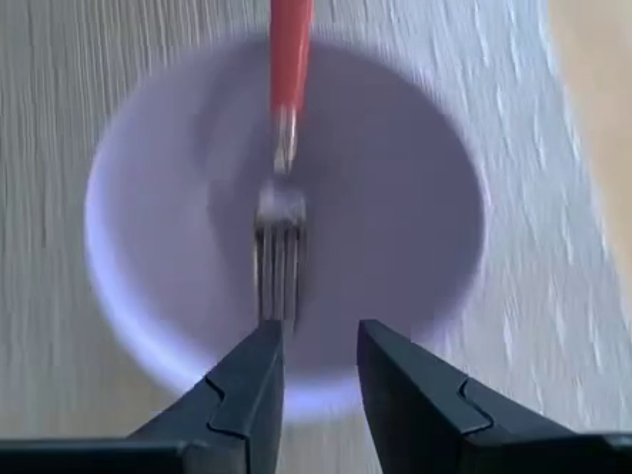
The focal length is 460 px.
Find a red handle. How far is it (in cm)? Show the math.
Location: (284, 76)
Edge pixels: (271, 56), (307, 56)
Size in pixels = 307 − 271 = 36 px
Real size ≈ 1.4 cm
Depth = focal length × real size / size in pixels = 460 × 1.4 / 36 = 17.9 cm
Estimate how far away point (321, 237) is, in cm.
22.2
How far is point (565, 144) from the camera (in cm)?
26.0
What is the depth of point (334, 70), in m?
0.187
